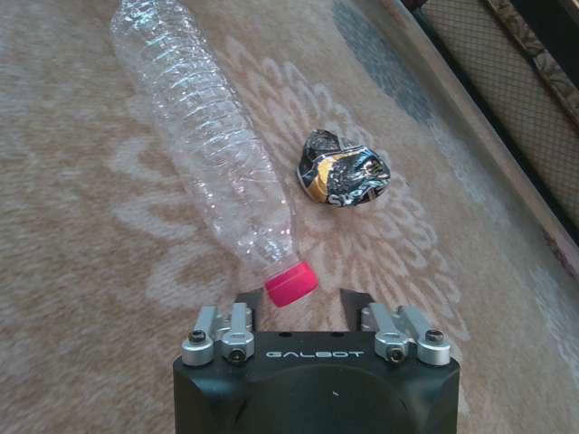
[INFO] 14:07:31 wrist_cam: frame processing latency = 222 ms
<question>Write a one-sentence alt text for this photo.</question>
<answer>A clear plastic bottle with a red cap and a crumpled dark wrapper lie on a patterned carpet in front of a black gripper.</answer>
<question>Judging from the image, how far is the cap seen at 291,283 from the spot at pixel 165,257 in millimeters? Digits only.</question>
<answer>76</answer>
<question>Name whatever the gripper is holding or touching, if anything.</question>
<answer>Nothing.</answer>
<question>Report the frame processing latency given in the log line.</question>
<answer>222 ms</answer>
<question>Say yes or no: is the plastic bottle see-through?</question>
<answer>Yes, it's clear.</answer>
<question>what is distance between the bottle seen at 204,136 and the crumpled wrapper seen at 344,169
I need it in millimeters. Digits only.</question>
<answer>172</answer>
<question>Which is the more faraway one, the cap seen at 291,283 or the crumpled wrapper seen at 344,169?</question>
<answer>crumpled wrapper</answer>
<question>What's the camera depth reading for the bottle seen at 204,136 in millimeters? Digits only.</question>
<answer>214</answer>
